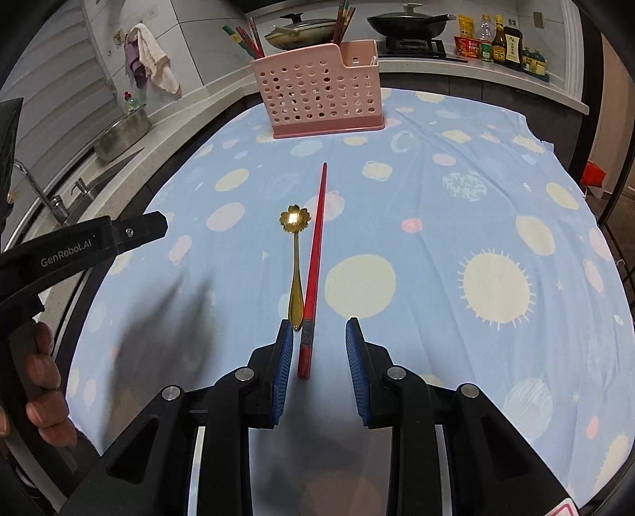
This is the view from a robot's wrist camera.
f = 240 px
Operator: Estimate depth: the pink perforated utensil holder at (x=320, y=95).
Robot: 29.6 centimetres
Operator: Estimate depth: the gold flower-headed spoon at (x=295, y=254).
Robot: 20.6 centimetres
Operator: Estimate depth: the red chopstick at (x=316, y=254).
Robot: 20.0 centimetres
Operator: Estimate depth: the spot at pixel (x=482, y=116).
Robot: 32.5 centimetres
